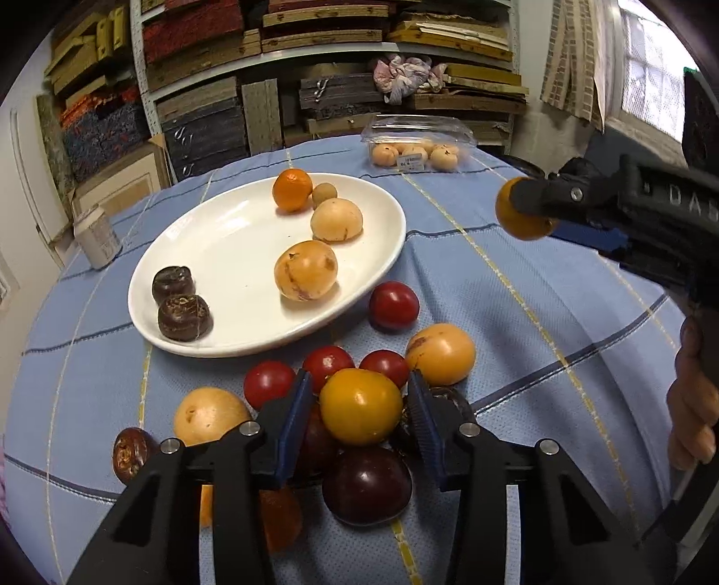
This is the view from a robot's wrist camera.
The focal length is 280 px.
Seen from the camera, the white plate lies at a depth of 0.274 meters.
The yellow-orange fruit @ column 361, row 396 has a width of 0.036 meters.
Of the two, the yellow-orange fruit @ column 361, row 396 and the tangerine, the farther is the tangerine.
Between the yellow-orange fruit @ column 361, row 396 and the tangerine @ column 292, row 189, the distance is 0.237 meters.
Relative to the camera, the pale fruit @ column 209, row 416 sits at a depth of 0.113 meters.
